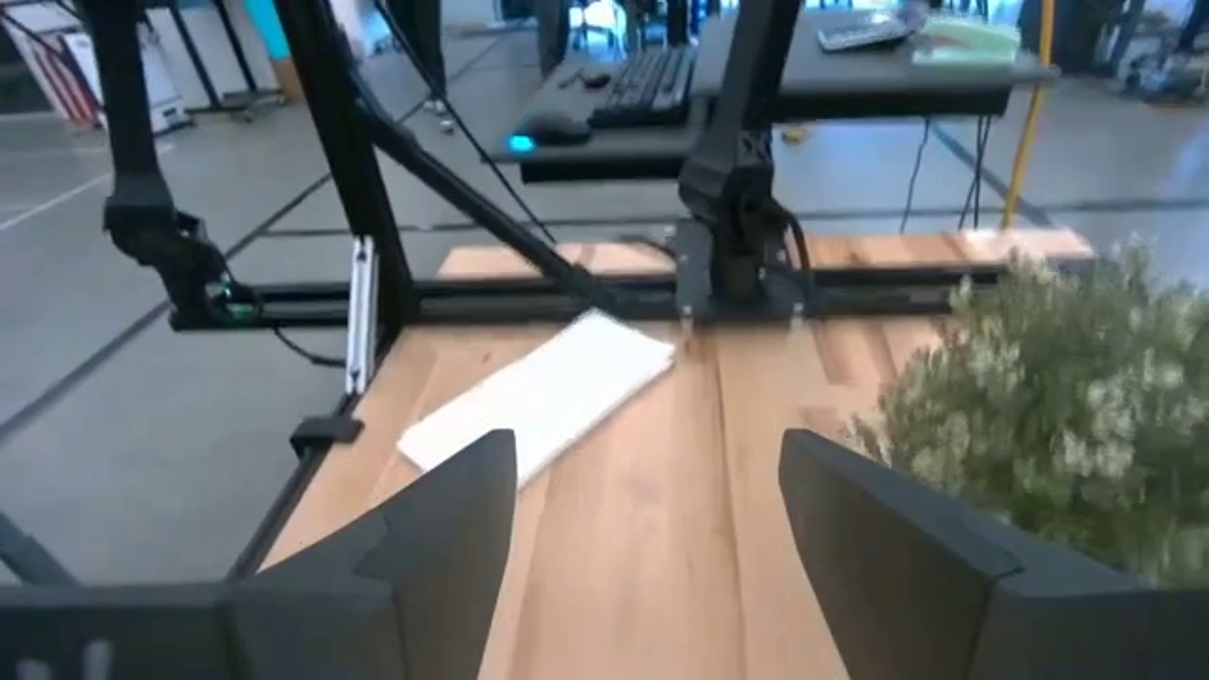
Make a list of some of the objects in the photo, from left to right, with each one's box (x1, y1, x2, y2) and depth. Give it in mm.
black computer mouse: [516, 111, 591, 145], 941 mm
black computer mouse: [580, 70, 612, 91], 1200 mm
black keyboard: [587, 47, 695, 128], 1020 mm
black keyboard: [818, 19, 914, 53], 901 mm
green leafy plant: [852, 246, 1209, 586], 231 mm

